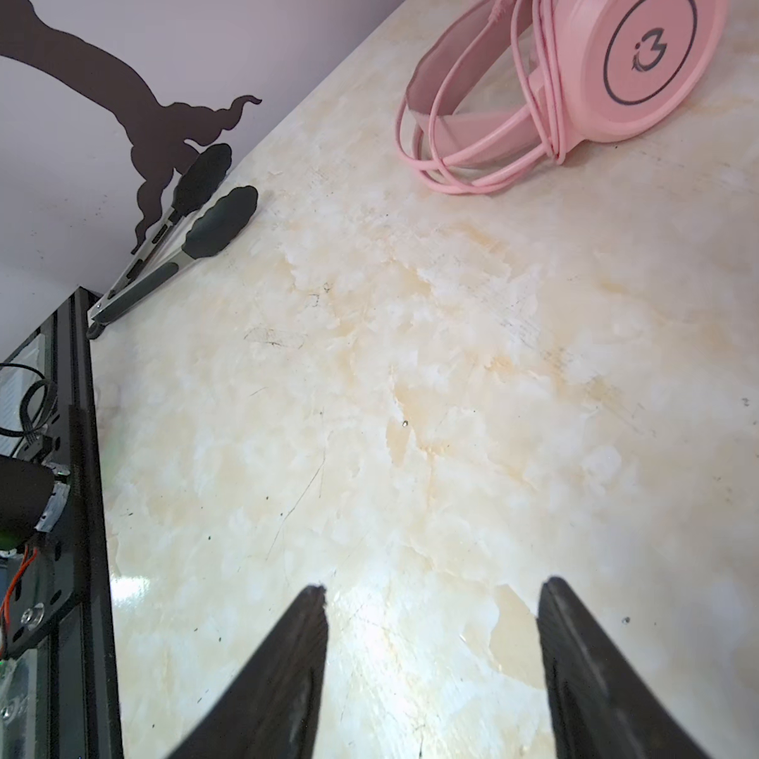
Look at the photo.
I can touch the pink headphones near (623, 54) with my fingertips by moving 0.11 m right, 0.12 m up and 0.21 m forward.
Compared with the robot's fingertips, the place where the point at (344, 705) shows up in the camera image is lower.
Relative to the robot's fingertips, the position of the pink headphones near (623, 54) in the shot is higher.
